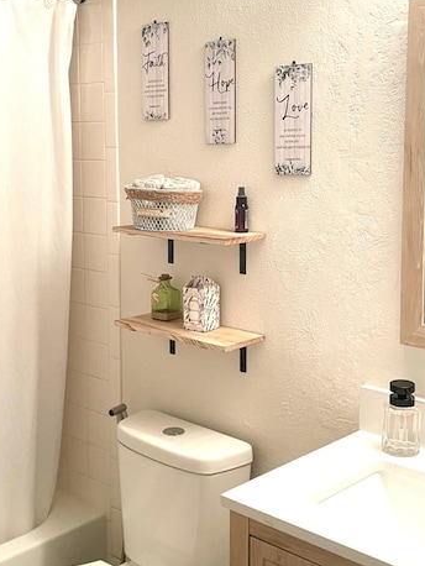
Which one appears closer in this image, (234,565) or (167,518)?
(234,565)

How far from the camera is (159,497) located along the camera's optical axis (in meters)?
2.22

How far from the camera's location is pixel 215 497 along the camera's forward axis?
215 cm

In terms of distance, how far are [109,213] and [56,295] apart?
0.30 meters

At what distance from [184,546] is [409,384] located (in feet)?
2.47

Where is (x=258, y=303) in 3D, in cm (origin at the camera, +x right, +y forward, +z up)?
(12, 220, -5)

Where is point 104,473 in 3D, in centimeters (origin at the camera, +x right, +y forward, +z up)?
(-35, 270, -61)

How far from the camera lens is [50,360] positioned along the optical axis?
255cm

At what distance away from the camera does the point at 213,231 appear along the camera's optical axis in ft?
7.17

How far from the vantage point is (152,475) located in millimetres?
2233

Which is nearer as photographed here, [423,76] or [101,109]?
[423,76]

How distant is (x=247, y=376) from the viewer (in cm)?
225

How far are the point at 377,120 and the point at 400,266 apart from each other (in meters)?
0.33

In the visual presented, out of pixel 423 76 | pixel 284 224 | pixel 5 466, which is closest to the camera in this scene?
pixel 423 76

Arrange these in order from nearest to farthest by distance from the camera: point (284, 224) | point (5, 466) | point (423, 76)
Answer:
point (423, 76) → point (284, 224) → point (5, 466)

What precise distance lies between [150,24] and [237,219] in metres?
0.64

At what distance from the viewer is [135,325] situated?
7.58 ft

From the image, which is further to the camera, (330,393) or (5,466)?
(5,466)

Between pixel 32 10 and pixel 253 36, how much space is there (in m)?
0.69

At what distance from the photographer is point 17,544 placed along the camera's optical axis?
2.54 meters

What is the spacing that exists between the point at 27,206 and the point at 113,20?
1.98 feet

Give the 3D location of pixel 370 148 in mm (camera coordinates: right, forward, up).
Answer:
(359, 1916, 306)

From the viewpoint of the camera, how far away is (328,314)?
206 centimetres
